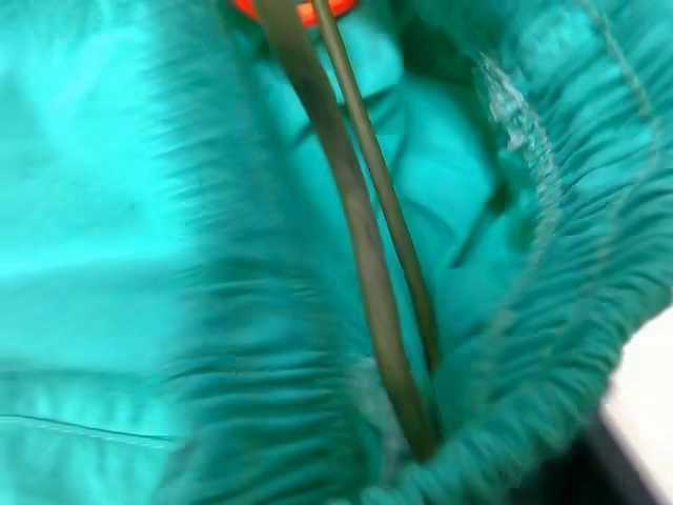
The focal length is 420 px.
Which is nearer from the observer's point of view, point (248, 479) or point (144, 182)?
point (248, 479)

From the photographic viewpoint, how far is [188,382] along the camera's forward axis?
0.273 ft

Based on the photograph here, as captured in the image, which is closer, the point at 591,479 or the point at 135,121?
the point at 591,479

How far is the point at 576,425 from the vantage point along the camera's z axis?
6.8 cm

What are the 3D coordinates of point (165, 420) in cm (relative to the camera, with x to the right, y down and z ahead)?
(-3.4, 3.5, 8.5)

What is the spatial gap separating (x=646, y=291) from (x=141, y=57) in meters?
0.138

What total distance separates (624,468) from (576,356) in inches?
1.10

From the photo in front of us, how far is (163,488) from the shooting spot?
7.7 cm

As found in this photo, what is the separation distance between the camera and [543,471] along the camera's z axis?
8.1 centimetres

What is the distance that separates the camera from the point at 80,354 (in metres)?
0.101

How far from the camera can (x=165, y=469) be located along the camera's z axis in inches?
3.16

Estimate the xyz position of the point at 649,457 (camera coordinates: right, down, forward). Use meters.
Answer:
(0.074, 0.048, 0.096)

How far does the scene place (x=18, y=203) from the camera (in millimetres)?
118

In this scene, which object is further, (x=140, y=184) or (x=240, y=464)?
(x=140, y=184)

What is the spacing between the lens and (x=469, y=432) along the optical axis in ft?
0.269

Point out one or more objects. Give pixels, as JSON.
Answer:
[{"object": "hanger", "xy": [364, 263]}]

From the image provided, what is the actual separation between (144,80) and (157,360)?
78 mm
